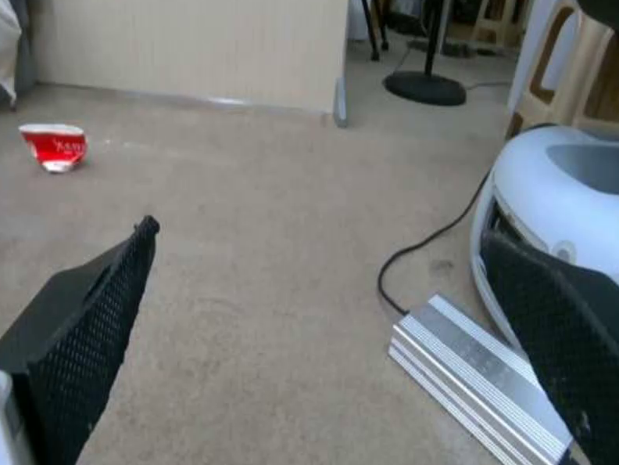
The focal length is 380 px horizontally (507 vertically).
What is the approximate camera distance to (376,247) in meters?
0.809

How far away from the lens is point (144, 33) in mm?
1401

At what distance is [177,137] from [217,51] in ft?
1.281

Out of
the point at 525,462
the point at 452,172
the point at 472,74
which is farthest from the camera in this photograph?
the point at 472,74

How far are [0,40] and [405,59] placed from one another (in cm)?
211.0

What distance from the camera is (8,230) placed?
0.726m

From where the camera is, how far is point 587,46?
118.7 cm

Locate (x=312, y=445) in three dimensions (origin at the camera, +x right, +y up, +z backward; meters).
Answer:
(0.002, -0.191, -0.455)

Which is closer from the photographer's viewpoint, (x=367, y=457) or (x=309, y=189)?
(x=367, y=457)

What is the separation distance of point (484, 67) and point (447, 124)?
1.279 meters

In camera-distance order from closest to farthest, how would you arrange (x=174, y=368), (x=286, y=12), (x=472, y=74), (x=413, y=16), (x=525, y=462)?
(x=525, y=462) < (x=174, y=368) < (x=286, y=12) < (x=472, y=74) < (x=413, y=16)

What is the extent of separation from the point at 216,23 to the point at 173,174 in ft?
2.007

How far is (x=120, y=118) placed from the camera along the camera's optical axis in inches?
49.39

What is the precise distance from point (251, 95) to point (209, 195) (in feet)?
2.135

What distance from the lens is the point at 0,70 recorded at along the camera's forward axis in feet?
3.768

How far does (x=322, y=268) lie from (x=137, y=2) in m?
1.127

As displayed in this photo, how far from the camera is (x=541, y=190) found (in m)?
0.560

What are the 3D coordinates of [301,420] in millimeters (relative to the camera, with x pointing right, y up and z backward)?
(-11, -178, -479)

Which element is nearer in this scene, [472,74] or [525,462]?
[525,462]

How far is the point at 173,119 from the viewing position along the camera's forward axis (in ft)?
4.216

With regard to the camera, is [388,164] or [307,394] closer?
[307,394]

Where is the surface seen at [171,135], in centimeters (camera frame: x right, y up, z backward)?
(-43.5, 22.9, -118.8)

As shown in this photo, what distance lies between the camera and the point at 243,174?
1022 millimetres
